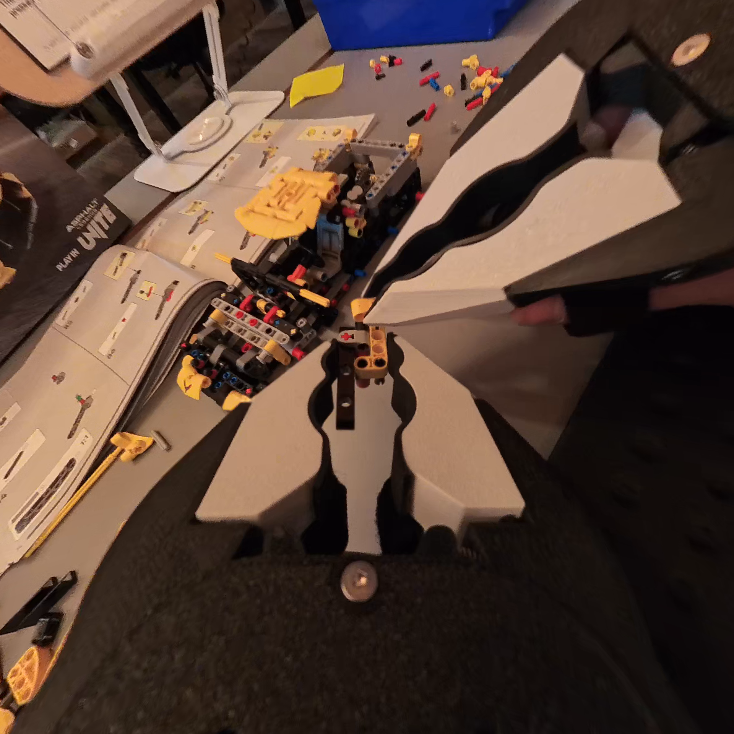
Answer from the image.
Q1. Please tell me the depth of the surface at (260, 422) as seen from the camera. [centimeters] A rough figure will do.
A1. 9

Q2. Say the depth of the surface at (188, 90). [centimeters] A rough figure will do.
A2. 258

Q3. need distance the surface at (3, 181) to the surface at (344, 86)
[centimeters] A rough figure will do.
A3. 40

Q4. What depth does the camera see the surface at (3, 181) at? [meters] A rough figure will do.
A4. 0.30

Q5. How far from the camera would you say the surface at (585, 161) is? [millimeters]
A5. 84

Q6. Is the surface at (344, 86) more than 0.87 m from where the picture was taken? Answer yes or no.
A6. No.

